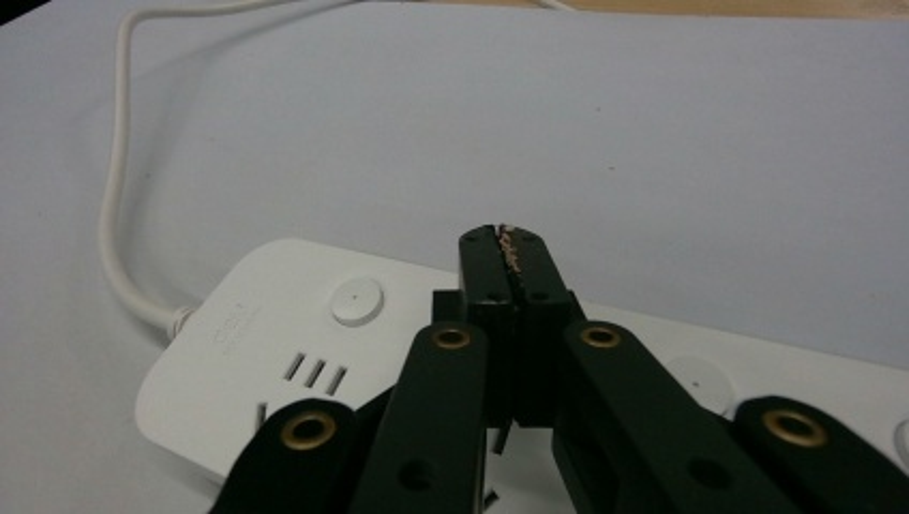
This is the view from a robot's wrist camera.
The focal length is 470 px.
Quick check: width of the round white button?
Options: 32 millimetres | 69 millimetres | 15 millimetres | 149 millimetres
-> 15 millimetres
